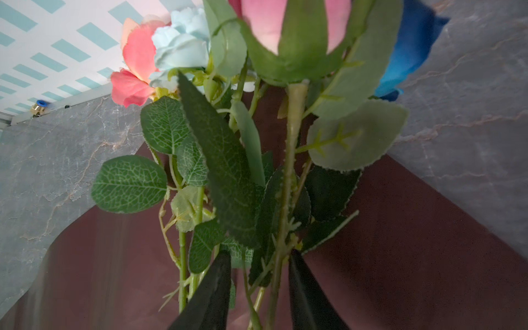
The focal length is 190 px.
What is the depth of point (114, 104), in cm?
24.6
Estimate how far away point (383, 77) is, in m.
0.09
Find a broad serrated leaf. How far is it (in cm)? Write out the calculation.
Location: (129, 188)
Opposite edges: (129, 155), (129, 212)
Size in pixels = 212 - 155 = 57 px
Real size ≈ 3.0 cm
Distance = focal length × real size / size in pixels = 190 × 3.0 / 57 = 10.0 cm
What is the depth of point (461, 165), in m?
0.10
